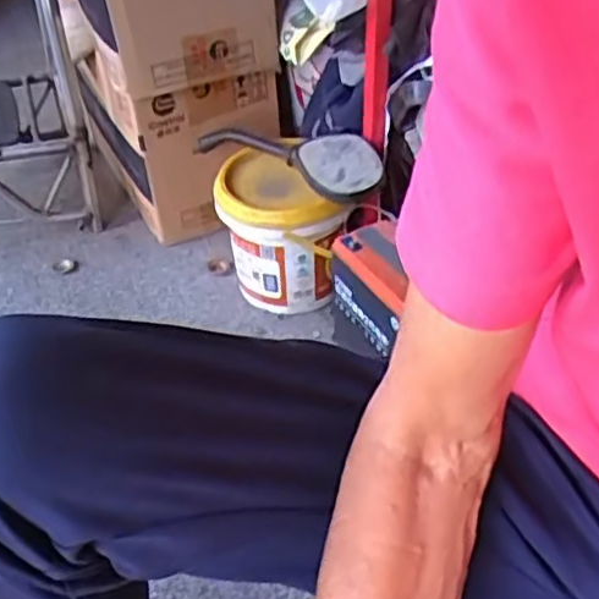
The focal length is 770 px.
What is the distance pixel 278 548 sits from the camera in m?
0.37

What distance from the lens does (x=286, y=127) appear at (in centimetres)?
106.6

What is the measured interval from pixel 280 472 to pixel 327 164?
23.11 inches

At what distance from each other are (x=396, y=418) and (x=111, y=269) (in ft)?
2.61

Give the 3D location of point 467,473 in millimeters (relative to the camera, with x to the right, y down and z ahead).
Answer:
(77, 80, 350)

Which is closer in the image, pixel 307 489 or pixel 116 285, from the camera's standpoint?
pixel 307 489

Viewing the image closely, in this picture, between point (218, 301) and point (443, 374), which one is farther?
point (218, 301)

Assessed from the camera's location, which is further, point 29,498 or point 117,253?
point 117,253

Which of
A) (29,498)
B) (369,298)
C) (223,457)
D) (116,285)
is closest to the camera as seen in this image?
(29,498)

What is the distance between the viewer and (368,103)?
35.34 inches

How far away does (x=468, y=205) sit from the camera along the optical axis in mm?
271

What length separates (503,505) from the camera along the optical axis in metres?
0.39

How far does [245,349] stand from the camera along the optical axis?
1.196 ft

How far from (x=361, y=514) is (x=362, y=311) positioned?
482 mm

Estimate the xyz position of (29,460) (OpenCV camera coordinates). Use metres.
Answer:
(-0.106, 0.063, 0.297)

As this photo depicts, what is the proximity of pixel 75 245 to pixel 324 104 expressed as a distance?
1.368 feet

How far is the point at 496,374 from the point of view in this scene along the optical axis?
0.31 meters

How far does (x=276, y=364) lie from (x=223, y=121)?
71.1cm

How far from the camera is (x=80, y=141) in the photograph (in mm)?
1005

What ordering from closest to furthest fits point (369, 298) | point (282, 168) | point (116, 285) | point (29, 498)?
1. point (29, 498)
2. point (369, 298)
3. point (282, 168)
4. point (116, 285)

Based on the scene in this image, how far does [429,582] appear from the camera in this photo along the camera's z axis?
1.105 ft

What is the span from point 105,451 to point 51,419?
0.084 feet

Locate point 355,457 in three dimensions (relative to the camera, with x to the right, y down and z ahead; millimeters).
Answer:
(26, 73, 352)
